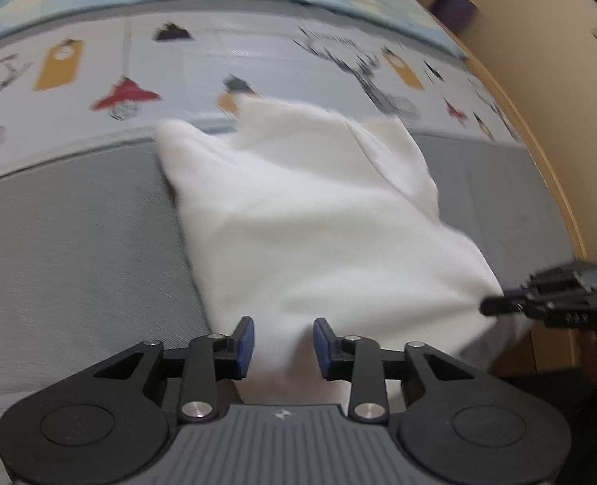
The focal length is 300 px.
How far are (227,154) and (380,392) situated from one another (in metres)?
0.205

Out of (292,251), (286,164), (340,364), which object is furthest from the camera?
(286,164)

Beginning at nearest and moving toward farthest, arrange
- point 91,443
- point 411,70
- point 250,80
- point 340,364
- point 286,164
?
point 91,443
point 340,364
point 286,164
point 250,80
point 411,70

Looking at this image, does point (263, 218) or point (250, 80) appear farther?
point (250, 80)

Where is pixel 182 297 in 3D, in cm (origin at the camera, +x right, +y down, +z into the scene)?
(-8.6, 4.1, 20.4)

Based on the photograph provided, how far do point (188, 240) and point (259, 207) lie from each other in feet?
0.178

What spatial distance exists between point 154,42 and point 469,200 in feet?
1.735

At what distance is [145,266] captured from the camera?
0.203 m

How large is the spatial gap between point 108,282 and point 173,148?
113mm

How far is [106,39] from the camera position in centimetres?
28.1

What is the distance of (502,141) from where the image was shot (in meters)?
0.626

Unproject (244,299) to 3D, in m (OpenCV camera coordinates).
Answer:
(-0.033, 0.035, 0.177)

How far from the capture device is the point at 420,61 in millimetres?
609

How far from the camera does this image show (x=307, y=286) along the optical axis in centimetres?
18.2

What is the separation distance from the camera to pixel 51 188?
0.625 ft

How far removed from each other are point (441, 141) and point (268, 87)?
0.307 m

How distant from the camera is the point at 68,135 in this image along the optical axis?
214 millimetres

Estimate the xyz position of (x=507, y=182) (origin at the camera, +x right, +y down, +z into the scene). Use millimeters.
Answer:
(466, -137, 523)

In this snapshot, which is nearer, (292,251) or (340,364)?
(340,364)

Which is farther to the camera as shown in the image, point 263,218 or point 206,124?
point 206,124

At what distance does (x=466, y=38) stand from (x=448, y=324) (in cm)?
162.6

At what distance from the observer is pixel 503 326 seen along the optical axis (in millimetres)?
336

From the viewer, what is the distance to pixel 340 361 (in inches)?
3.73
